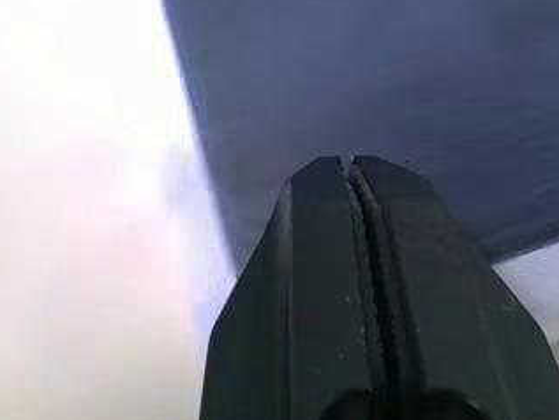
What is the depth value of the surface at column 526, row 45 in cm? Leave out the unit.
10.2
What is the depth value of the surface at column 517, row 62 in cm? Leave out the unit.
10.1
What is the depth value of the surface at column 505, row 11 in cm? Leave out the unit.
10.5
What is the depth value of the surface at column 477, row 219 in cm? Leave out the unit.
9.5
